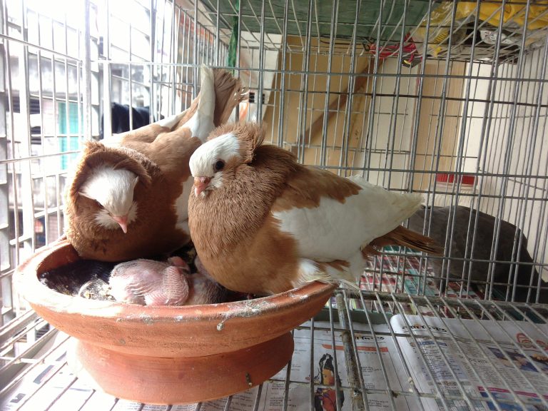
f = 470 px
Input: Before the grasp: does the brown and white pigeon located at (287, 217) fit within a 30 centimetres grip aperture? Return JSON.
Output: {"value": true}
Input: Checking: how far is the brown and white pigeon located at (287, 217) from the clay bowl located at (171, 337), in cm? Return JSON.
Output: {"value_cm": 16.1}
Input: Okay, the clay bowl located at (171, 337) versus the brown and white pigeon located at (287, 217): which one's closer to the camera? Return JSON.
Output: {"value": "clay bowl"}
